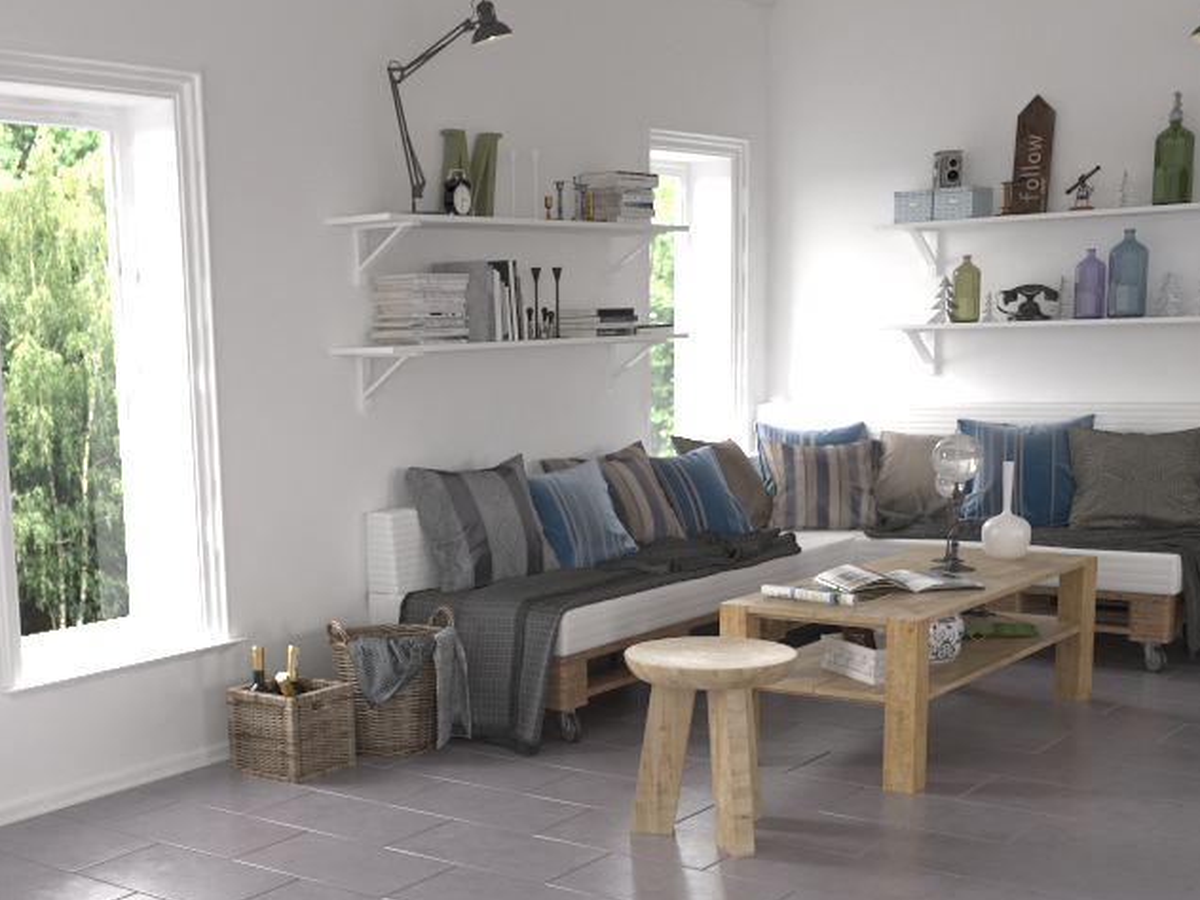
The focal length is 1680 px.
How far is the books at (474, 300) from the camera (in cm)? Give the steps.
Endpoints: (446, 262), (489, 339)
Actual size ≈ 30.5 cm
Apparent size = √((489 − 446)² + (339 − 262)²) = 88 px
Distance from the camera = focal length × actual size / apparent size = 1680 × 30.5 / 88 = 582.3 cm
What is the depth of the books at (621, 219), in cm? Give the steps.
Endpoints: (592, 222), (651, 219)
Actual size ≈ 22.9 cm
Apparent size = √((651 − 592)² + (222 − 219)²) = 59 px
Distance from the camera = focal length × actual size / apparent size = 1680 × 22.9 / 59 = 652.1 cm
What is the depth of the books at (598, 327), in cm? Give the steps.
Endpoints: (559, 328), (637, 328)
Actual size ≈ 29.7 cm
Apparent size = 637 − 559 = 78 px
Distance from the camera = focal length × actual size / apparent size = 1680 × 29.7 / 78 = 639.7 cm
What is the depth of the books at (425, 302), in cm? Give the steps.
Endpoints: (373, 301), (465, 301)
Actual size ≈ 31.1 cm
Apparent size = 465 − 373 = 92 px
Distance from the camera = focal length × actual size / apparent size = 1680 × 31.1 / 92 = 567.9 cm
